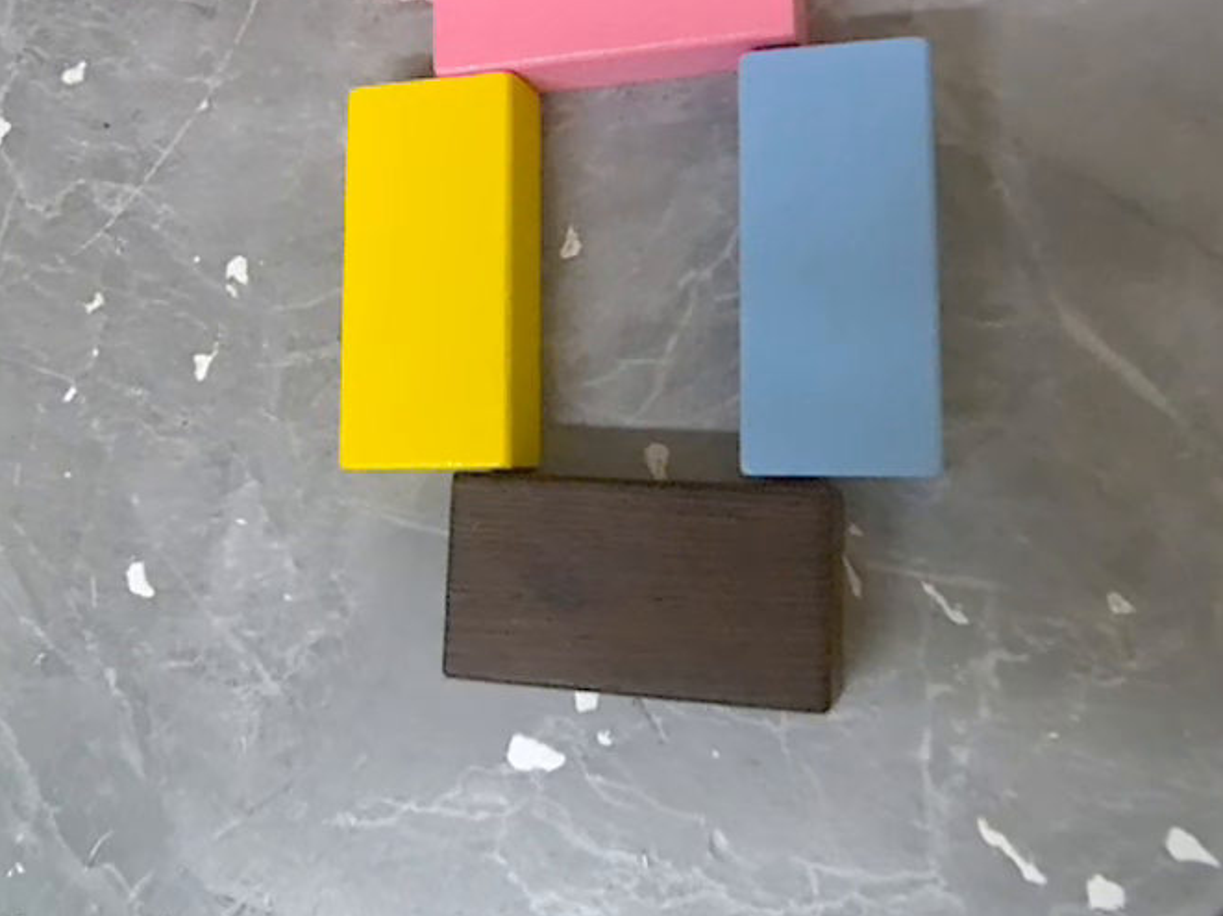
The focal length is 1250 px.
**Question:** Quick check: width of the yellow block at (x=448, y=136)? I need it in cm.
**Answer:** 3.2 cm

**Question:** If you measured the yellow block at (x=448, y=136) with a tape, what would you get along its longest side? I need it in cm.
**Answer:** 5.9 cm

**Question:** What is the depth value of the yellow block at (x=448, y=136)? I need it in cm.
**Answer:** 20.3 cm

